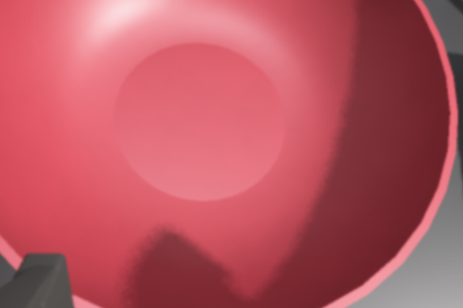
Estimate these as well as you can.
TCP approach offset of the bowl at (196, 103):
12.5 centimetres
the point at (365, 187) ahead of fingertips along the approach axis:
8.9 centimetres
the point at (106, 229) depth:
20.7 centimetres
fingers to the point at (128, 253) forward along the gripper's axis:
6.1 centimetres
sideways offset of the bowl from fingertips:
3.1 centimetres left
